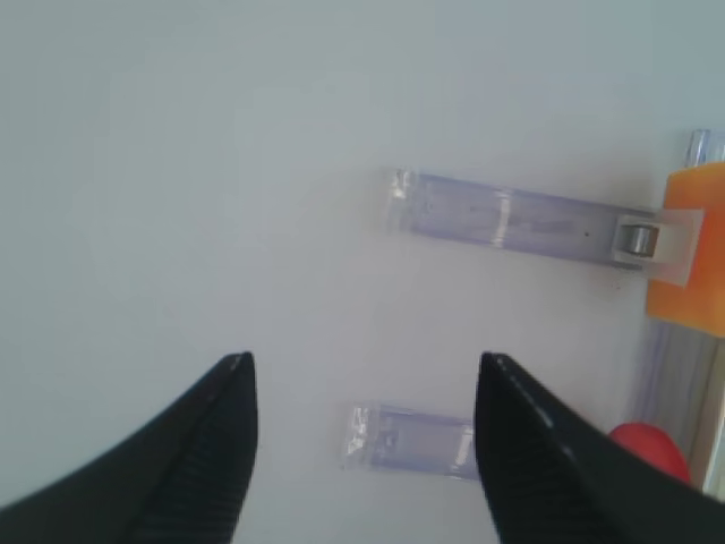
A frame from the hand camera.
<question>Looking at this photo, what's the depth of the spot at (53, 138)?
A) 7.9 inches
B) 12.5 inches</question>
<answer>B) 12.5 inches</answer>
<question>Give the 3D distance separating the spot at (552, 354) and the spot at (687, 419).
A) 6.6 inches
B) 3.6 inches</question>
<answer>B) 3.6 inches</answer>
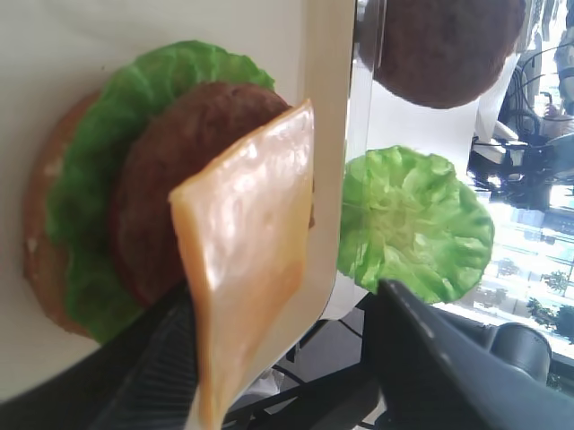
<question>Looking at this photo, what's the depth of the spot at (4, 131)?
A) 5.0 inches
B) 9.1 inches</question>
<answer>A) 5.0 inches</answer>
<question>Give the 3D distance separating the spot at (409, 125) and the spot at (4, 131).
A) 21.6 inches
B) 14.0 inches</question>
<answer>B) 14.0 inches</answer>
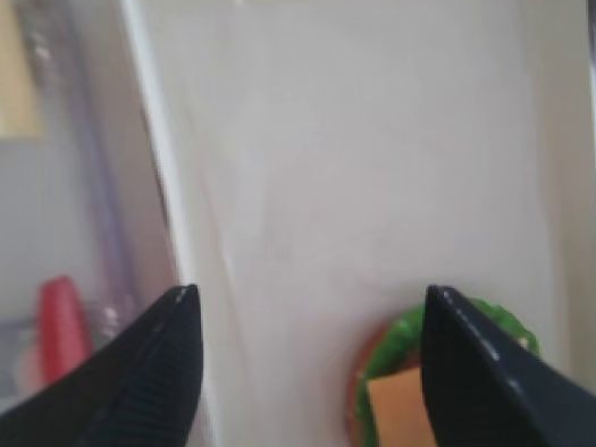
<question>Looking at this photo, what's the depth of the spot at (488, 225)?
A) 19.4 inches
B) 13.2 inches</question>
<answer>B) 13.2 inches</answer>
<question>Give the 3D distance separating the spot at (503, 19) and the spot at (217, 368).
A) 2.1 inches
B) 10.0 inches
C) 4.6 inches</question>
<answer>B) 10.0 inches</answer>
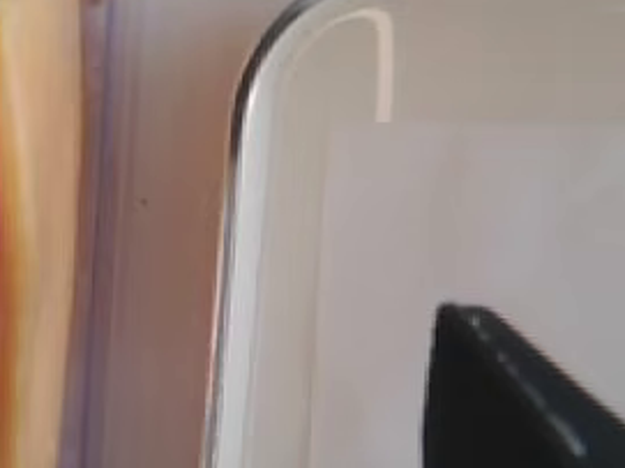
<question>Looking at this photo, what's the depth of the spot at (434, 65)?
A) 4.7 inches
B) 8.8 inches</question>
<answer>B) 8.8 inches</answer>
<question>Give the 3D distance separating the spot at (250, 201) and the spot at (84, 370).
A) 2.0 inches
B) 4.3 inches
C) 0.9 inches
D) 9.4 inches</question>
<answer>A) 2.0 inches</answer>
